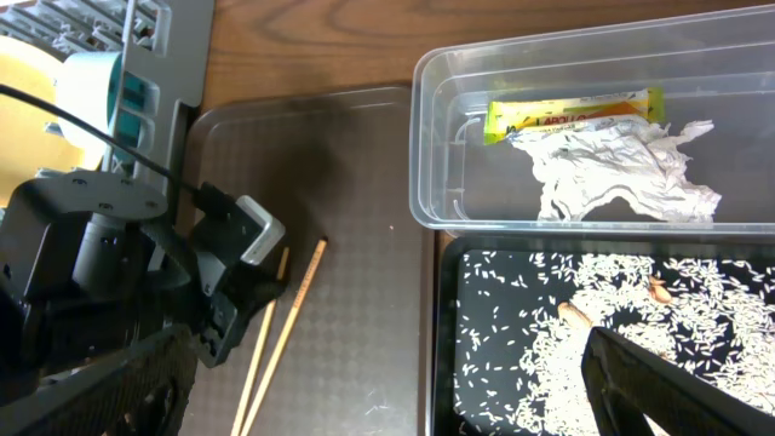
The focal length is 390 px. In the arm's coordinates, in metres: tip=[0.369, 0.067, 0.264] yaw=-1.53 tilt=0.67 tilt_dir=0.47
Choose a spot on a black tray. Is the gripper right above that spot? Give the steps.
Black tray: pixel (757, 250)
Spot straight below the gripper: (480, 306)
Error right in the picture ~ 0.202 m
Error up in the picture ~ 0.045 m
Picture right, in the arm's axes = (cos(yaw), sin(yaw)) = (cos(-1.53), sin(-1.53)) = (0.041, -0.999)
Picture up, in the arm's axes = (-sin(yaw), cos(yaw)) = (0.999, 0.041)
Move = error right * picture right + error up * picture up = 0.202 * (0.041, -0.999) + 0.045 * (0.999, 0.041) = (0.053, -0.200) m
Target = tip + move = (0.369, 0.067) + (0.053, -0.200) = (0.422, -0.133) m
Distance to move = sqrt(0.053**2 + (-0.200)**2) = 0.207 m
Lined up (within 0.02 m)? 0.207 >= 0.02, so no
